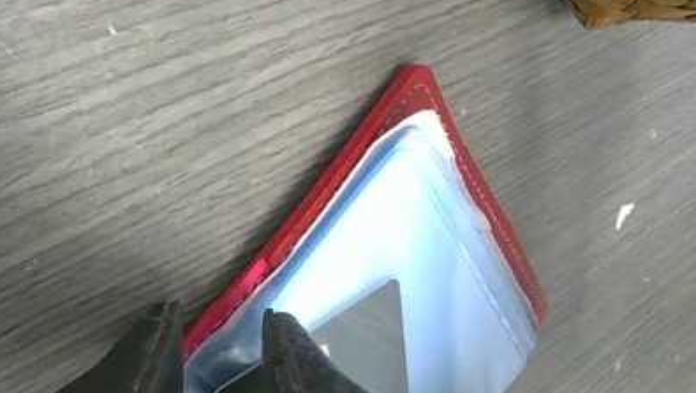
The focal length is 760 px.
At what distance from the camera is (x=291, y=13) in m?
0.151

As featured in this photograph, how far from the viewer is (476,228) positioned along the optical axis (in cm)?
20.2

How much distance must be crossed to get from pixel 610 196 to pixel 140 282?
6.62 inches

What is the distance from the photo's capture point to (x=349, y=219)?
17.1 centimetres

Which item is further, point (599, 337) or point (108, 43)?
point (599, 337)

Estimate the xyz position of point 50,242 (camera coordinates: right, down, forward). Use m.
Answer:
(-0.052, 0.008, 0.126)

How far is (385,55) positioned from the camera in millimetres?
171

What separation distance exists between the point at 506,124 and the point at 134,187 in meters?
0.109

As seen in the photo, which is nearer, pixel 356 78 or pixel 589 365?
pixel 356 78

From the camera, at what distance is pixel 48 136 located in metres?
0.122

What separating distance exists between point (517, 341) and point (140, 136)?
5.39 inches

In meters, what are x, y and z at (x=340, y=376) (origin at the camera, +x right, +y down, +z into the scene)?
(-0.001, 0.025, 0.107)

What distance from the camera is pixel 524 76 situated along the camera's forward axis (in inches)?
8.22

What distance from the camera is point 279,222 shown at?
16.2 centimetres

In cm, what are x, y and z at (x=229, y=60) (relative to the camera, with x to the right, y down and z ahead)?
(-2.3, -2.6, 14.3)

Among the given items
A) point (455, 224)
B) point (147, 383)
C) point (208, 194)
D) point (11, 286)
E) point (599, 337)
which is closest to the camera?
point (147, 383)

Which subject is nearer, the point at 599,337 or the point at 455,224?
the point at 455,224

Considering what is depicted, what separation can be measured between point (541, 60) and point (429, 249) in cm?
6.1

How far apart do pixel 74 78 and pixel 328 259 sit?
0.232 ft

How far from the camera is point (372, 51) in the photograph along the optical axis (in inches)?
6.63

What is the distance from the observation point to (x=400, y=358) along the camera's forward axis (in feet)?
0.635

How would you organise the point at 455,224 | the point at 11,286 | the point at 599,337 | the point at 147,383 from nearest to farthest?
1. the point at 147,383
2. the point at 11,286
3. the point at 455,224
4. the point at 599,337

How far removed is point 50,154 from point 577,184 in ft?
0.545
